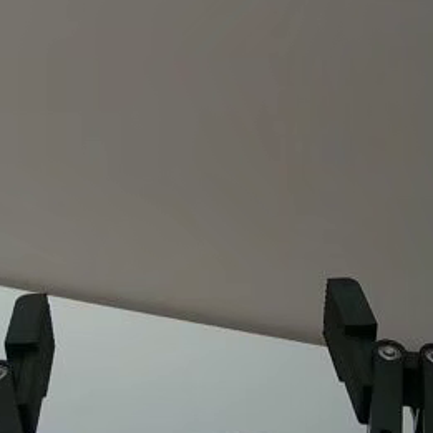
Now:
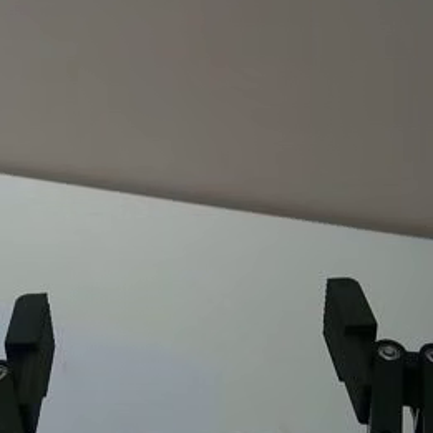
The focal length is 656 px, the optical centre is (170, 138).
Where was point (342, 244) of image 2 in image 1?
hidden
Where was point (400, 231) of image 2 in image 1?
out of view
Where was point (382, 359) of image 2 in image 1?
on the gripper
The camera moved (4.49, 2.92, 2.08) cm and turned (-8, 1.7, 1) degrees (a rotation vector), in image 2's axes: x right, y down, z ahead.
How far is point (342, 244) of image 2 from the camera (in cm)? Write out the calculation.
Match in image 1: hidden, so can't triangulate
Estimated depth ~ 43.1 cm
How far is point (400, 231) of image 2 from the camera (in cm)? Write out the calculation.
Match in image 1: out of view, so can't triangulate
Estimated depth ~ 44.9 cm
